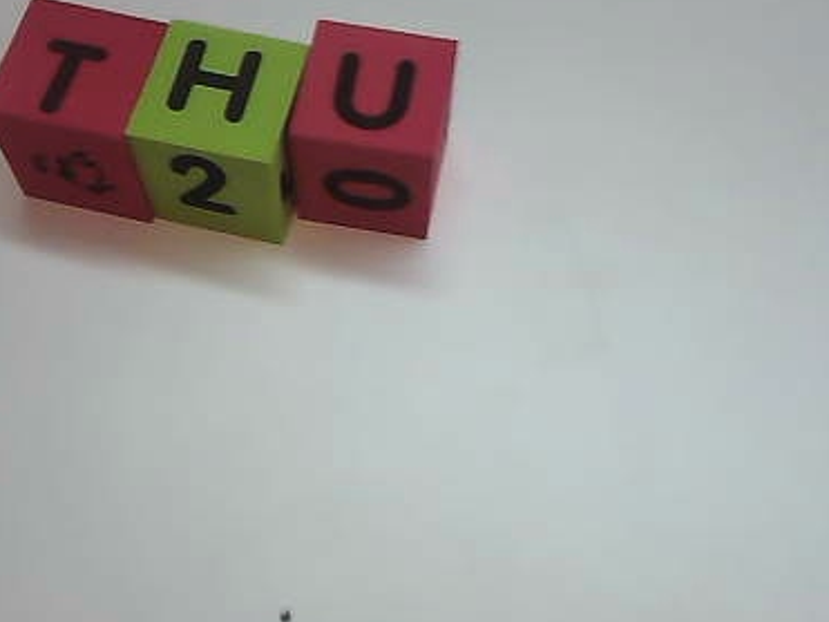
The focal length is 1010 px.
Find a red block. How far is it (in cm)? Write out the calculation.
Location: (372, 106)
Endpoints: (353, 224), (384, 30)
Apparent size = √((384 - 353)² + (224 - 30)²) = 196 px
True size ≈ 6.7 cm
Distance from the camera = focal length × true size / apparent size = 1010 × 6.7 / 196 = 34.5 cm
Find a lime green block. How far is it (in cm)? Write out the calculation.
Location: (213, 108)
Endpoints: (199, 224), (237, 33)
Apparent size = √((237 - 199)² + (224 - 33)²) = 195 px
True size ≈ 6.7 cm
Distance from the camera = focal length × true size / apparent size = 1010 × 6.7 / 195 = 34.7 cm
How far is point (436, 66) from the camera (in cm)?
34.7
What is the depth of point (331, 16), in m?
0.422
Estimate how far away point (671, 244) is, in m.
0.385
